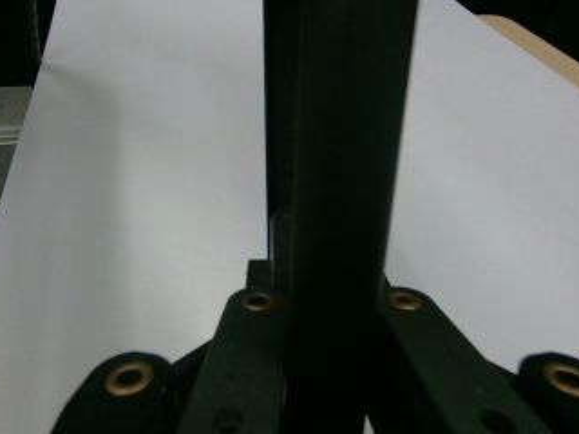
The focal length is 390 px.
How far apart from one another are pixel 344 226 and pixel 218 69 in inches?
13.25

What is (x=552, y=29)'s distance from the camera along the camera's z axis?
1306 mm

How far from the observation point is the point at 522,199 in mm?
272

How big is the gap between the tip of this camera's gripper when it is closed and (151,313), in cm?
11.1

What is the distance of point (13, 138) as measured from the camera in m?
1.233

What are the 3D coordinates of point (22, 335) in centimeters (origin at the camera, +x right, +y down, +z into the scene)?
(-12.1, 5.4, 17.3)

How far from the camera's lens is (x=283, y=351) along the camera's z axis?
0.198ft

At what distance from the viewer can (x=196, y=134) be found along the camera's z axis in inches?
11.23

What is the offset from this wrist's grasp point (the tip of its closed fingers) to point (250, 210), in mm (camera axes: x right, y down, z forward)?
(-29, -10, 127)

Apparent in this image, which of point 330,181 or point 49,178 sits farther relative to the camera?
point 49,178

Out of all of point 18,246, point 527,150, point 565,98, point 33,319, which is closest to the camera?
point 33,319

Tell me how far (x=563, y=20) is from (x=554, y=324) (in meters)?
1.471

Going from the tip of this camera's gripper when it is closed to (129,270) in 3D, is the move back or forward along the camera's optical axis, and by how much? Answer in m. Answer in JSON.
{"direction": "forward", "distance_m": 0.089}

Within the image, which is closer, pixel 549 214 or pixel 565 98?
pixel 549 214

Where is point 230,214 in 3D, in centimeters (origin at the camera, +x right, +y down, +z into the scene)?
(-3.6, -0.2, 23.6)

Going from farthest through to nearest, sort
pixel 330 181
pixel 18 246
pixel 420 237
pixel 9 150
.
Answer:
pixel 9 150, pixel 420 237, pixel 18 246, pixel 330 181

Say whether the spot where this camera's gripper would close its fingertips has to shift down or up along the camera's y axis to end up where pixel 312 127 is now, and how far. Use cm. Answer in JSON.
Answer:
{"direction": "up", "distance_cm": 1.7}

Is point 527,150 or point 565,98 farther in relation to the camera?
point 565,98

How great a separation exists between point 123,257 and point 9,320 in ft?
0.189

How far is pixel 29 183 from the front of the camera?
235mm

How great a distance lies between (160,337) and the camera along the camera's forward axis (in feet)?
0.590

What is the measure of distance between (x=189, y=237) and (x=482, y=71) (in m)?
0.346

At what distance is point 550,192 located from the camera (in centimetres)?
28.1

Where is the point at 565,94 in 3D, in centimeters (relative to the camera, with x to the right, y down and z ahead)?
(26.4, -11.7, 38.3)

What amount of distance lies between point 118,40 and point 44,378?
1.063ft

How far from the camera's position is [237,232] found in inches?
8.95

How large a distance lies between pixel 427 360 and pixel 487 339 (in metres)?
0.165
